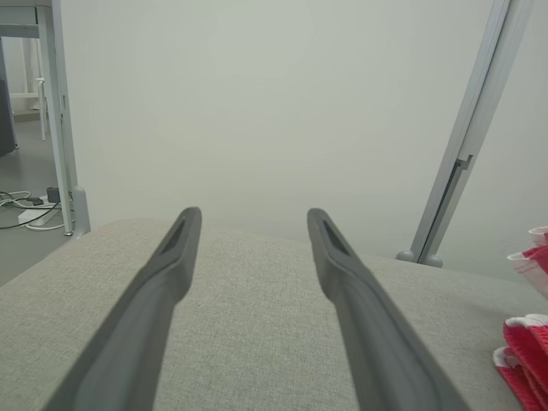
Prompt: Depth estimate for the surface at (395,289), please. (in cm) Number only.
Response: 37.2

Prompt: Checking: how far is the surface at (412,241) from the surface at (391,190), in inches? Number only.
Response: 6.0

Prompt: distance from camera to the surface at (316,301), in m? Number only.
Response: 0.330

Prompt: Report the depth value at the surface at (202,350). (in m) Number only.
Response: 0.252

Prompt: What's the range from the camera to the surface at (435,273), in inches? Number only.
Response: 17.0

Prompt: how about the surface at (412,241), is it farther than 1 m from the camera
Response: No

